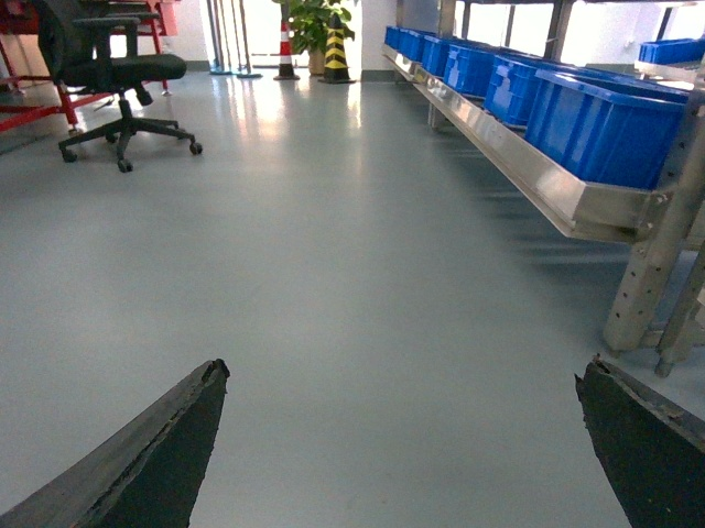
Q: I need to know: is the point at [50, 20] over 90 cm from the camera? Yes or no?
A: yes
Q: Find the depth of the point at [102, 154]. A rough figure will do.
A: 230 cm
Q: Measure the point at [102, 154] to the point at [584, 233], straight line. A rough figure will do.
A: 234 cm
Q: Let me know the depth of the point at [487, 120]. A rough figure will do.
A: 132 cm
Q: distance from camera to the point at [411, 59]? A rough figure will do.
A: 274 cm
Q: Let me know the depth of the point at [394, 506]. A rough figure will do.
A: 67 cm
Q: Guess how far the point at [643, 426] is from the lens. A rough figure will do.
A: 8 cm
